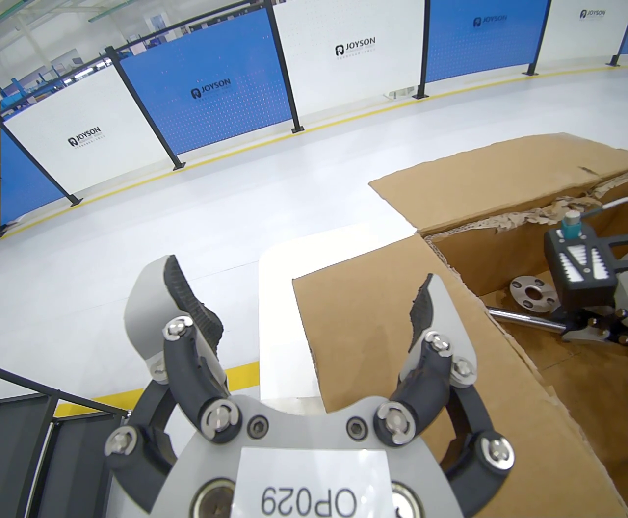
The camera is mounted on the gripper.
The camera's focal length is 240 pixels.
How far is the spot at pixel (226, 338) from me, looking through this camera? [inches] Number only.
44.4
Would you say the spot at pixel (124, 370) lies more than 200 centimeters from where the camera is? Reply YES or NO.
NO
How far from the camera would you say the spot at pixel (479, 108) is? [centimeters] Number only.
211.5
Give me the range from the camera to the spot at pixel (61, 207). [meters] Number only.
2.540
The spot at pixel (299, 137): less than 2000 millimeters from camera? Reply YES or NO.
NO
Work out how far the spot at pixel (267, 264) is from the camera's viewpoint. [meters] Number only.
0.443
